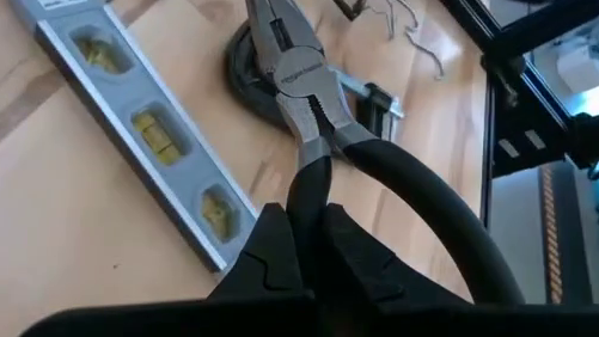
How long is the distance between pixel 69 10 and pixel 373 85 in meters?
0.23

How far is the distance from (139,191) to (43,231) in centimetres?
4.7

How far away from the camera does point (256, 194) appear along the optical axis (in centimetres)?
24.6

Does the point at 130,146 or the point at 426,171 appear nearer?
the point at 426,171

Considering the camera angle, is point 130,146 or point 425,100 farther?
point 425,100

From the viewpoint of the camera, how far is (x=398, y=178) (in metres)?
0.10

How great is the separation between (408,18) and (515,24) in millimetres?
208

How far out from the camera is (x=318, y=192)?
100mm

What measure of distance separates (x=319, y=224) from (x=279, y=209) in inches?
0.45

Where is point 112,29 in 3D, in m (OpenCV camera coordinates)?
(-0.101, -0.076, 0.203)

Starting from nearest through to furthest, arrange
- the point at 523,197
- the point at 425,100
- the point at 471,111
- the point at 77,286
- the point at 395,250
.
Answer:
the point at 77,286 → the point at 395,250 → the point at 425,100 → the point at 471,111 → the point at 523,197

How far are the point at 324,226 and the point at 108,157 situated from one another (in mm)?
147

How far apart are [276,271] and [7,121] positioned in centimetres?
17.0

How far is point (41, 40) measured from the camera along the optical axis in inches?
7.28

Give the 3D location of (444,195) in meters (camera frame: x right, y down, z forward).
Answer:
(0.036, 0.007, 0.098)

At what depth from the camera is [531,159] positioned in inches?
27.39

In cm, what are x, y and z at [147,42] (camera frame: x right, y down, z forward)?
(-9.3, -7.7, 23.0)

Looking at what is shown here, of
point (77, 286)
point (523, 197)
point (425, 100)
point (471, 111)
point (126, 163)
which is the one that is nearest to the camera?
point (77, 286)

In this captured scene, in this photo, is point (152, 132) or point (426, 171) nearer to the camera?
point (426, 171)

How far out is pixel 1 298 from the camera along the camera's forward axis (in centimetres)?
15.0

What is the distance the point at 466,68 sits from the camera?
53.1 cm

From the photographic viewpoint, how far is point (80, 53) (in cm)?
19.0

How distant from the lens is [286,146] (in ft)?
0.90
